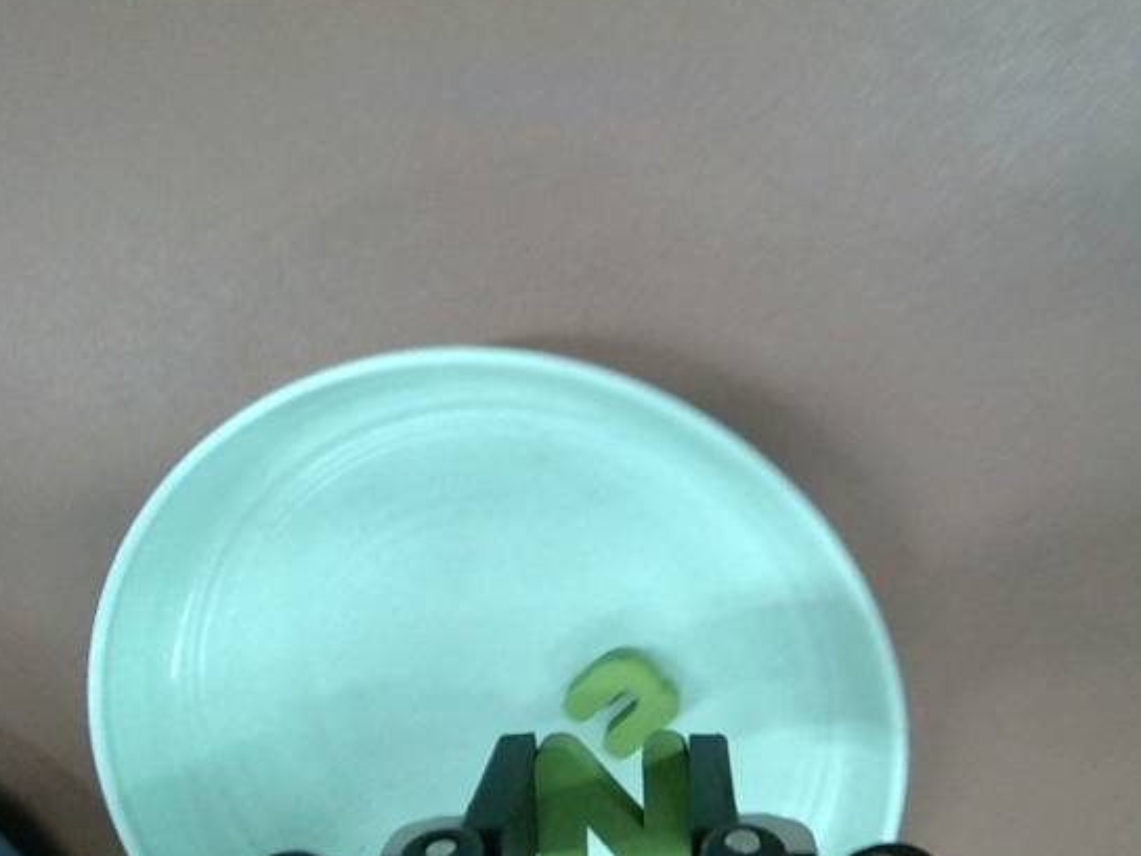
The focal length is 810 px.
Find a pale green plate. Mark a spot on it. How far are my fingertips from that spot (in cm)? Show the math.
Where the fingertips would meet: pixel (611, 775), depth ≈ 16.4 cm
Pale green plate: pixel (370, 586), depth ≈ 20.9 cm
Forward = object depth - fingertip depth = 20.9 - 16.4 = 4.5 cm
Right of the fingertips ≈ -6.5 cm
Down from the fingertips ≈ -3.2 cm
Straight-line distance = sqrt(forward^2 + right^2 + down^2) = sqrt(4.5^2 + (-6.5)^2 + (-3.2)^2) = 8.5 cm
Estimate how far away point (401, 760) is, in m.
0.221
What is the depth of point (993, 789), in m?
0.220
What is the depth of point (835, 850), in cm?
20.1
